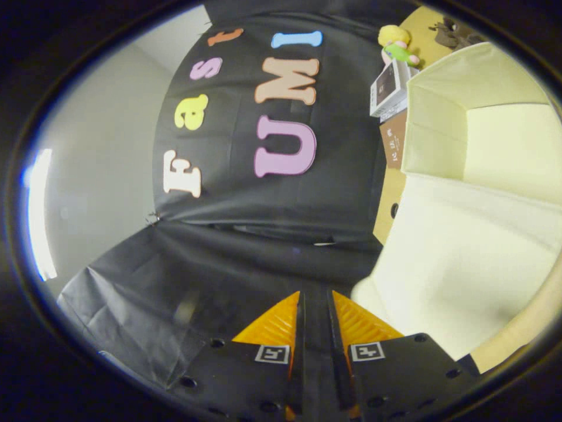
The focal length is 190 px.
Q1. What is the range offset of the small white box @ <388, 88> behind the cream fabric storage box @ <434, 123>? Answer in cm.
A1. About 17.9 cm further away.

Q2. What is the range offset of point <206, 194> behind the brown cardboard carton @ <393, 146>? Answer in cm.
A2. About 48.5 cm further away.

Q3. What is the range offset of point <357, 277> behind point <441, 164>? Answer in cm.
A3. About 60.3 cm further away.

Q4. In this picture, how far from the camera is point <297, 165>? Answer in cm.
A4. Roughly 88.1 cm from the viewpoint.

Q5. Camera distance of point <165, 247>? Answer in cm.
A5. Point <165, 247> sits about 95.6 cm away.

